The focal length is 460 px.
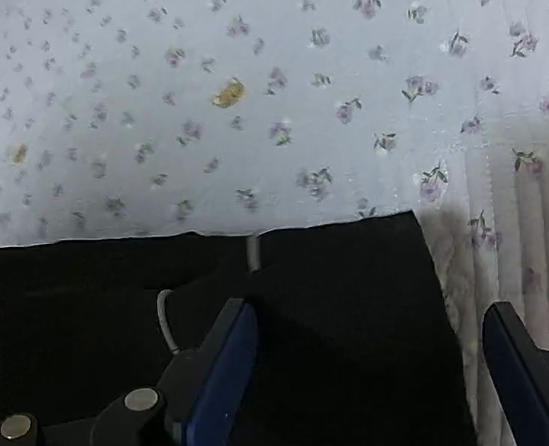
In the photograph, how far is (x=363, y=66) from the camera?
242 mm

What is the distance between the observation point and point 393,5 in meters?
0.241

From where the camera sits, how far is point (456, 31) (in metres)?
0.219

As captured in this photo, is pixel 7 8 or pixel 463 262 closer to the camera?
pixel 463 262

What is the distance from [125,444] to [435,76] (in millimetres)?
217

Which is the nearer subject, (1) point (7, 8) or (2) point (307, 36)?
(2) point (307, 36)

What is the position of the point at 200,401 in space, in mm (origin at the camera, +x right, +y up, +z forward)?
(-15, -34, 82)

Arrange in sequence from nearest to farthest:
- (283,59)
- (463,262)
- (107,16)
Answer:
(463,262) < (283,59) < (107,16)

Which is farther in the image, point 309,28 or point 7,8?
point 7,8

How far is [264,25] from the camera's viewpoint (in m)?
0.284

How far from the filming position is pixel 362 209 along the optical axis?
0.741 feet

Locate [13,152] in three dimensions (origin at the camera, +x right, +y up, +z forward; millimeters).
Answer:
(-267, 65, 404)

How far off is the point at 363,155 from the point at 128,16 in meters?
0.264

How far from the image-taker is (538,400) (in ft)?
0.232

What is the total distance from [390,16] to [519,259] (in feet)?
0.509

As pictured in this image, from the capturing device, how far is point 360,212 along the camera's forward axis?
0.226m

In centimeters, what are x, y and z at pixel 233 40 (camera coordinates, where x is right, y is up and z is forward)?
(-3.2, 12.2, 29.4)

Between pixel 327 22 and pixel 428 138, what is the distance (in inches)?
4.07

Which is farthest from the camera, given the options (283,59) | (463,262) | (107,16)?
(107,16)

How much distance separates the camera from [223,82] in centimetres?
28.8

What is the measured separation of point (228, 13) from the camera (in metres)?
0.302

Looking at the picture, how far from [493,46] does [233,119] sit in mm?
157

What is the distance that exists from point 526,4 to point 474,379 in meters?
0.197
